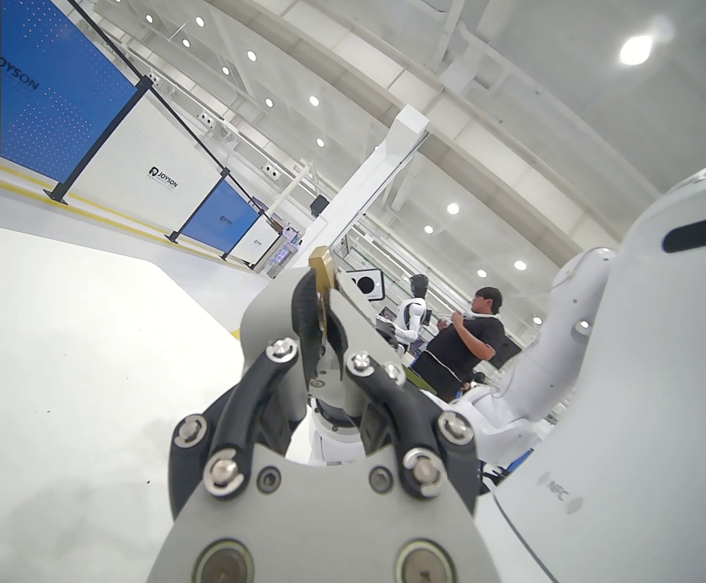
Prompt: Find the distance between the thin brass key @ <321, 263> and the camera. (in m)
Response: It's 0.138 metres away.

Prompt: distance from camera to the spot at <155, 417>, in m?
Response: Roughly 0.309 metres.

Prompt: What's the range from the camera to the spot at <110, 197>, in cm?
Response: Somewhere near 227.9 centimetres.

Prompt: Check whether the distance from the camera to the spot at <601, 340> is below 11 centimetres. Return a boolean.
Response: false

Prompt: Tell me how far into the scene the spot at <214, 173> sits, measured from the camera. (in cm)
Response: 313.6 centimetres.

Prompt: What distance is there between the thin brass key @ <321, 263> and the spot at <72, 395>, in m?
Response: approx 0.311 metres

